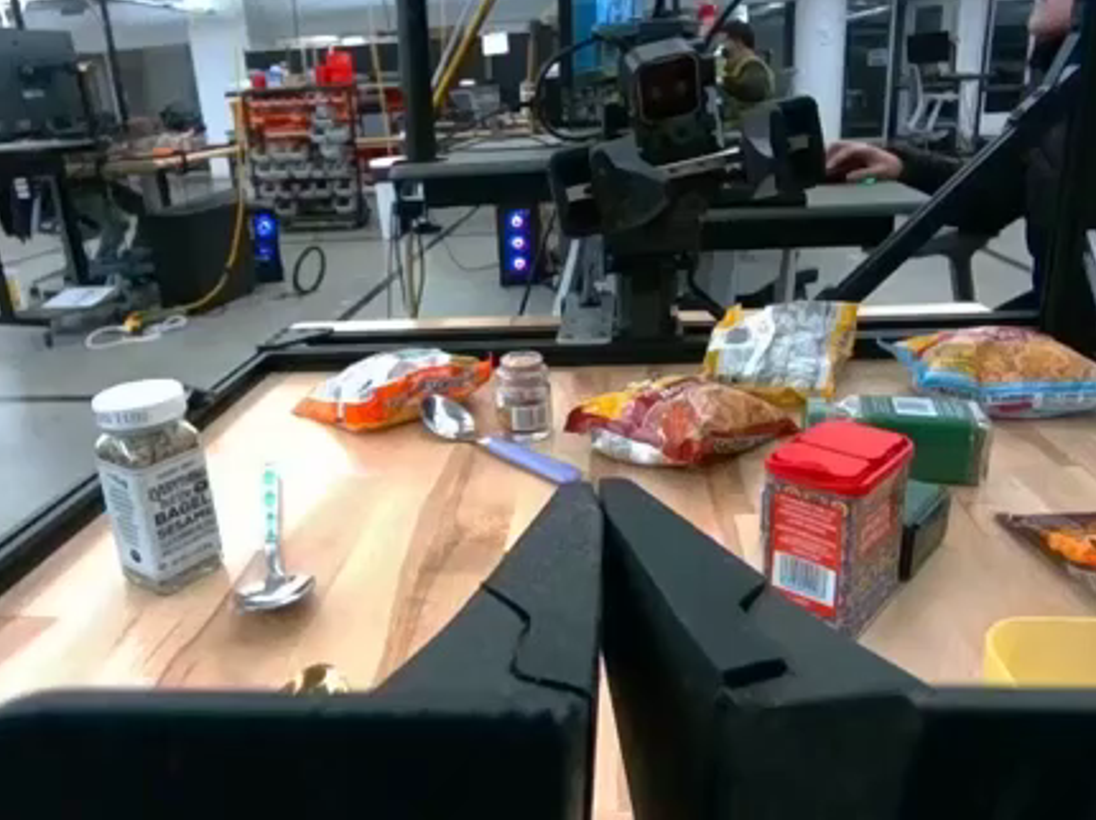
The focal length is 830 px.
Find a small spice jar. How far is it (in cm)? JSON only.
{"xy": [149, 452], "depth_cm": 42.8}
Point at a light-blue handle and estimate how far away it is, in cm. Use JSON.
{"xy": [536, 462], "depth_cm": 56.5}
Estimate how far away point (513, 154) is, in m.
1.249
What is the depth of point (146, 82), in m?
4.968
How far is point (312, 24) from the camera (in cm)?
487.3
